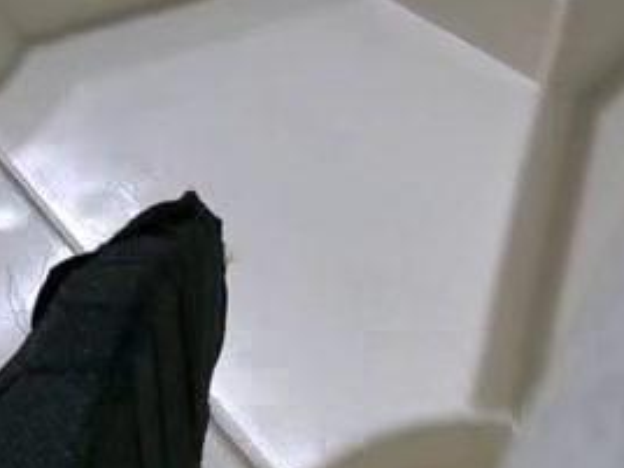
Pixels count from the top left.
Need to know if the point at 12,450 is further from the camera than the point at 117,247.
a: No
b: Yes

a

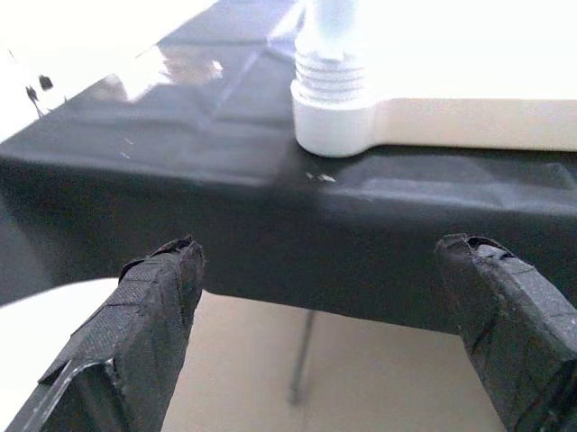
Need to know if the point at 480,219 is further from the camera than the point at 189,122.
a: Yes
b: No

b

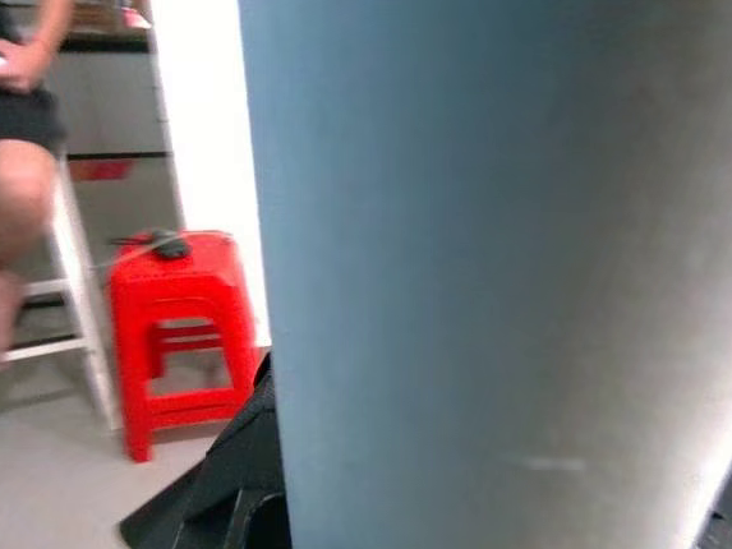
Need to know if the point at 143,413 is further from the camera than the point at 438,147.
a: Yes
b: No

a

